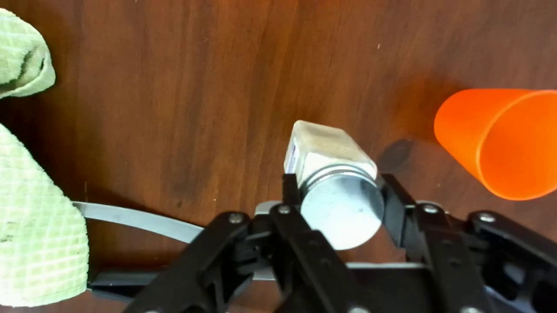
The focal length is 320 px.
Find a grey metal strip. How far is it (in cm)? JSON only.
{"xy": [143, 221], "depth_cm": 30.9}
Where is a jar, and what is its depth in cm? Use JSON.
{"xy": [324, 141], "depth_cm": 19.1}
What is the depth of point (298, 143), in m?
0.195
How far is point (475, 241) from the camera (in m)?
0.115
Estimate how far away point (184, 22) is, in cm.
25.6
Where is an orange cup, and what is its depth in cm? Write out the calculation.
Pixel: (461, 126)
Edges: (495, 88), (495, 194)
Size in the image = 194 − 88 = 106 px
Real size ≈ 7.7 cm
Distance from the camera = focal length × real size / size in the image = 320 × 7.7 / 106 = 23.2 cm
